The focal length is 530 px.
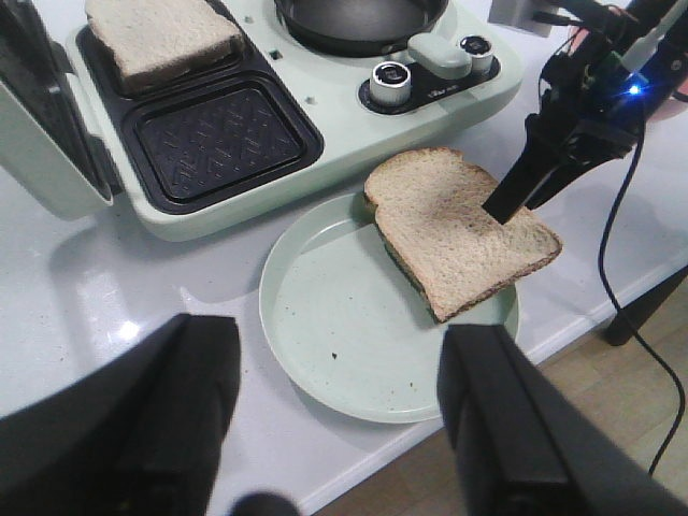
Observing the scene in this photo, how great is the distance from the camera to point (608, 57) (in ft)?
0.96

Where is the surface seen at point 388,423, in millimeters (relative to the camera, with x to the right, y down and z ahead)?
(27, 119, 332)

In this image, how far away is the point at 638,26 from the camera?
11.12 inches

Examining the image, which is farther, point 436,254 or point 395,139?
point 395,139

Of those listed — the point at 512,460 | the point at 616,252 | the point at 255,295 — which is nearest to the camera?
the point at 512,460

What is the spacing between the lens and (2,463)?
0.06 metres

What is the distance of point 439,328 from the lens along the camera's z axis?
381 mm

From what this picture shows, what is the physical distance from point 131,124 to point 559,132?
0.31 metres

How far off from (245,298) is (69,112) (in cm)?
17.1

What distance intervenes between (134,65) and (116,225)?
0.430 feet

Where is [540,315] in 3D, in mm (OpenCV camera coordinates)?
(145, 61, 394)

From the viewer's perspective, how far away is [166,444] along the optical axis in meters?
0.08

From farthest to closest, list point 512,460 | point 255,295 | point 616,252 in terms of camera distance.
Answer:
1. point 616,252
2. point 255,295
3. point 512,460

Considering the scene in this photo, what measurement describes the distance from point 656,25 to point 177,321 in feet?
0.95

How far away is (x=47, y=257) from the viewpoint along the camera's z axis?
0.41 m

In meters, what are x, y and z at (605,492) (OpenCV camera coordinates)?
(0.032, 0.032, 0.066)

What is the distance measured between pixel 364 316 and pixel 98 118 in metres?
0.26

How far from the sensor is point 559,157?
329 mm

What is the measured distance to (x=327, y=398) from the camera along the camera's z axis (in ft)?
1.14

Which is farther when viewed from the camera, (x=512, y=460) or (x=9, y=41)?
(x=9, y=41)

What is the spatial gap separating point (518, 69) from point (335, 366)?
0.989 feet

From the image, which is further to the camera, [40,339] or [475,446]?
[40,339]

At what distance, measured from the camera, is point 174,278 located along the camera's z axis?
1.322ft
